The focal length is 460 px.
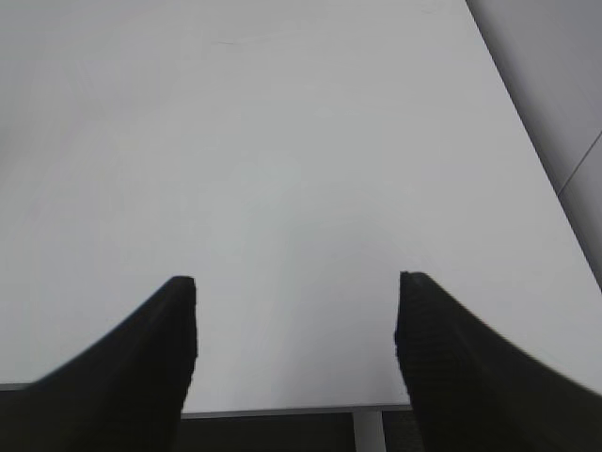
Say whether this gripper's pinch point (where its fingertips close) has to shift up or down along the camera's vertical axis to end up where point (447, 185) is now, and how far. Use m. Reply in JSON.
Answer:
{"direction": "up", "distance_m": 0.048}

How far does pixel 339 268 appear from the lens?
382 mm

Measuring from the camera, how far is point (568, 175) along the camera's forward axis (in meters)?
0.450

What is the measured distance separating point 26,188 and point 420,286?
42.6cm

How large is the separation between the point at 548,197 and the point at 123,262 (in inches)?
14.92

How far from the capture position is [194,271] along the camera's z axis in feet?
1.244

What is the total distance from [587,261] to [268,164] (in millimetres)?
289

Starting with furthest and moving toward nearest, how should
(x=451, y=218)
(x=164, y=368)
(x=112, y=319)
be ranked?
(x=451, y=218) → (x=112, y=319) → (x=164, y=368)

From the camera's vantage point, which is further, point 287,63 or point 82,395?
point 287,63

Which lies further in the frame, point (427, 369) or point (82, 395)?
point (427, 369)

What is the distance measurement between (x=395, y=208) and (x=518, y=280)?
115 millimetres

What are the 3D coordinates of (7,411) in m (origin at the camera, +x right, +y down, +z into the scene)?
(-0.042, 0.029, 0.066)

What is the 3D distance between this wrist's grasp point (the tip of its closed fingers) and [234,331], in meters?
0.244

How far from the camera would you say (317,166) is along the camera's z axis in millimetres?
445

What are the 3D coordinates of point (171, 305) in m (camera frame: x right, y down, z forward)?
(-0.028, 0.021, 0.099)

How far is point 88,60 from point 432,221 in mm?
421

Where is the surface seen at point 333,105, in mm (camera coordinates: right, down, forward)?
(32, -110, 495)

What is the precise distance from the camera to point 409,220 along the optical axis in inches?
16.10

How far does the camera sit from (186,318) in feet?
0.353

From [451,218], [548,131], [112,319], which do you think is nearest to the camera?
[112,319]

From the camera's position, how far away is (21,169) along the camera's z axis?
0.439 metres

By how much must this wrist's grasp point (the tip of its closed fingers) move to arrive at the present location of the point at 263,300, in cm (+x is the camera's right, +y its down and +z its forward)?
(-3.0, 4.7, 24.4)

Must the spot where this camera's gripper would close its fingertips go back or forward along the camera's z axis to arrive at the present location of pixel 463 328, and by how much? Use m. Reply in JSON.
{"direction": "back", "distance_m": 0.032}

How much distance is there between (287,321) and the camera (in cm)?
35.5

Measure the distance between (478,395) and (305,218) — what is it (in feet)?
1.111

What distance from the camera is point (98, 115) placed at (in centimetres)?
48.2

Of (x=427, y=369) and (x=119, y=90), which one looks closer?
(x=427, y=369)
